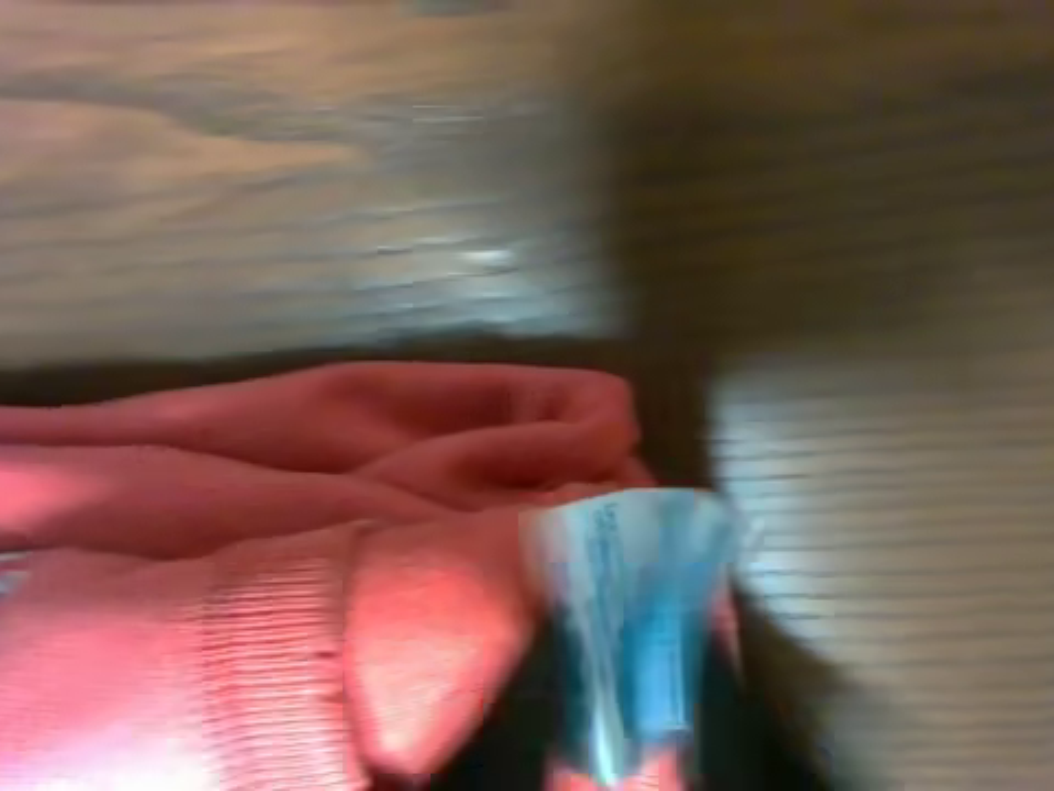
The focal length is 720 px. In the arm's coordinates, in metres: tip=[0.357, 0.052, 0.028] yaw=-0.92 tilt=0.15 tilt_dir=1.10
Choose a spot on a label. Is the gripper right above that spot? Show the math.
Label: at (635, 594)
Spot straight below the gripper: (615, 654)
Offset right in the picture ≈ 0.002 m
Offset up in the picture ≈ 0.013 m
Picture right, in the arm's axes = (cos(yaw), sin(yaw)) = (cos(-0.92), sin(-0.92)) = (0.606, -0.796)
Picture up, in the arm's axes = (-sin(yaw), cos(yaw)) = (0.796, 0.606)
Move = offset right × picture right + offset up × picture up = 0.002 × (0.606, -0.796) + 0.013 × (0.796, 0.606) = (0.012, 0.006) m
Goal = tip + move = (0.357, 0.052) + (0.012, 0.006) = (0.369, 0.058) m
Length of the move = √(0.012² + 0.006²) = 0.013 m
Lined up (within 0.02 m)? 0.013 < 0.02, so yes
